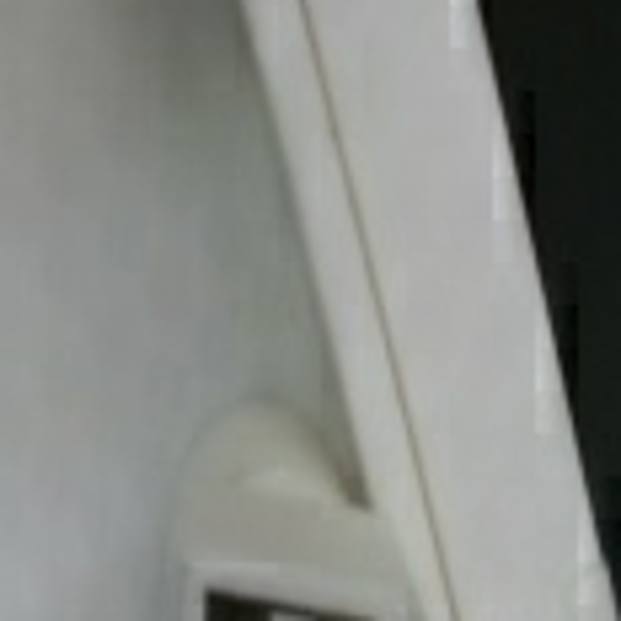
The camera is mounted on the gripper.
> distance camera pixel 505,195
Depth: 11.7 centimetres.
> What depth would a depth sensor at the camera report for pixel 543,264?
14.8 centimetres.
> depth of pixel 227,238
It's about 13.9 centimetres away.
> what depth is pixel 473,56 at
I'd say 11.5 centimetres.
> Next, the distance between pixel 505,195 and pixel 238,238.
Roughly 4.4 centimetres.
